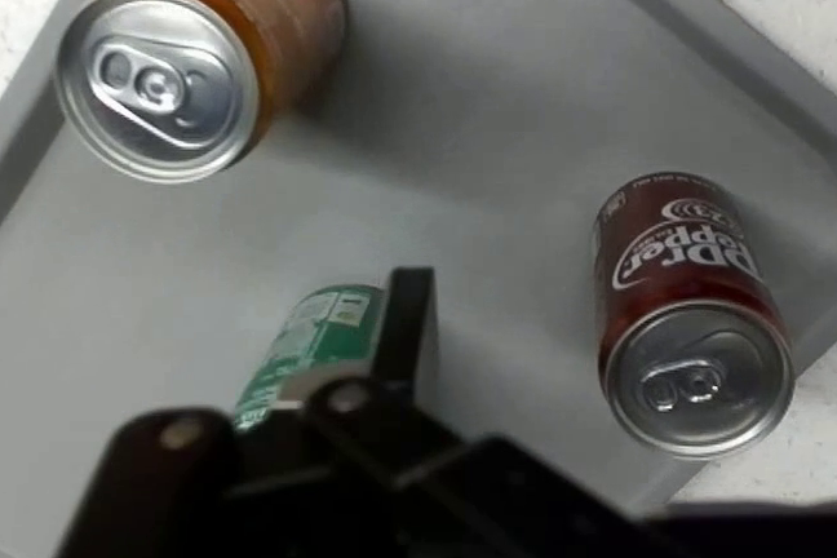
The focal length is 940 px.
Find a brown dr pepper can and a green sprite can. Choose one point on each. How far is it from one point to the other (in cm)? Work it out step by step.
Brown dr pepper can: pixel (678, 256), depth ≈ 28.5 cm
Green sprite can: pixel (317, 339), depth ≈ 33.6 cm
Difference in the image plane ≈ 12.4 cm
Depth difference = 33.6 - 28.5 = 5.1 cm
Distance = √(difference in the image plane² + depth difference²) = √(12.4² + 5.1²) = 13.4 cm
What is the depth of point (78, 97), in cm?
25.1
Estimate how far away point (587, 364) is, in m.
0.393
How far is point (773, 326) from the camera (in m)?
0.267
